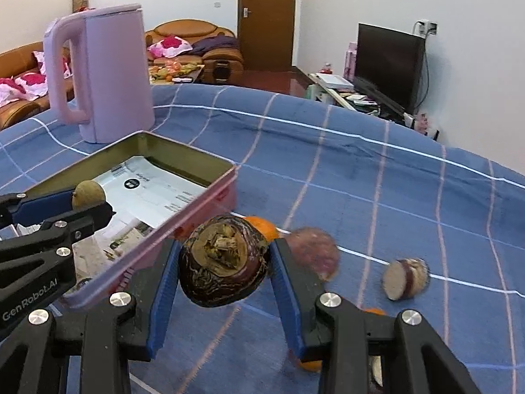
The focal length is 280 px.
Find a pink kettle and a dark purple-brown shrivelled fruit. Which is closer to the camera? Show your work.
Pink kettle: at (105, 40), depth ≈ 34.3 cm
Dark purple-brown shrivelled fruit: at (222, 261), depth ≈ 10.5 cm
Compare the depths: 10.5 < 34.3
Closer to the camera: dark purple-brown shrivelled fruit
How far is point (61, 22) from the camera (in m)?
0.29
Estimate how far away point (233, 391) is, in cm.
13.4
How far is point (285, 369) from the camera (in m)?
0.15
